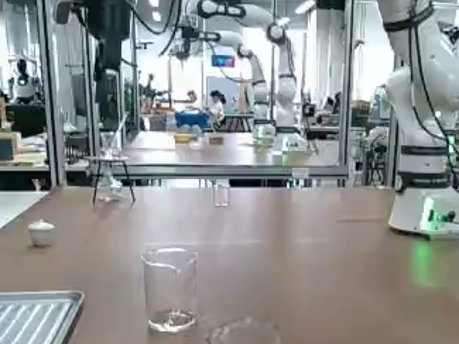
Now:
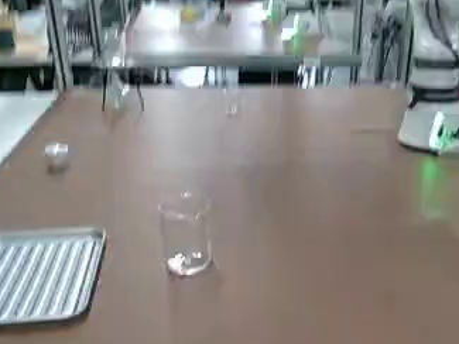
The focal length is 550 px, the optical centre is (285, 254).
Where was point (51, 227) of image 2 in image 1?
[25, 291]
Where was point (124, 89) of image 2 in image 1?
[116, 183]
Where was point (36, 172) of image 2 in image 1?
[17, 247]
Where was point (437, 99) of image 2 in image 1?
[426, 184]
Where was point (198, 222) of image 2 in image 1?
[186, 274]
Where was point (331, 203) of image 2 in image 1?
[323, 274]
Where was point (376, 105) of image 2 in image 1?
[365, 200]
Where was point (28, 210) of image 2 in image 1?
[5, 277]
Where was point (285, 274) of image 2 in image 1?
[277, 331]
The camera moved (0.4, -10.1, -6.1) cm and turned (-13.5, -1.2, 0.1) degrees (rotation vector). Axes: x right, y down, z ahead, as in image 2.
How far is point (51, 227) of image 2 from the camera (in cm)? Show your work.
In image 1: (25, 291)
Lens distortion: small
Corrected for the turn = (25, 291) rotated by (13.5, 1.2, -0.1) degrees = (36, 161)
Shift in y = 161 - 227 = -66 px
Pixels from centre = 161 - 254 = -93 px
Depth = (focal length · move down - pixels from centre · move ahead) / shift = (550 · (-10.1) - (-93) · (-6.1)) / (-66) = (-5555 - 567.3) / (-66) = -6122.3 / (-66) = 92.8 cm
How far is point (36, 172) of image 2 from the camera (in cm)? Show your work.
In image 1: (17, 247)
Lens distortion: small
Corrected for the turn = (17, 247) rotated by (13.5, 1.2, -0.1) degrees = (23, 116)
Shift in y = 116 - 172 = -56 px
Pixels from centre = 116 - 254 = -138 px
Depth = (focal length · move down - pixels from centre · move ahead) / shift = (550 · (-10.1) - (-138) · (-6.1)) / (-56) = (-5555 - 841.8) / (-56) = -6396.8 / (-56) = 114.2 cm
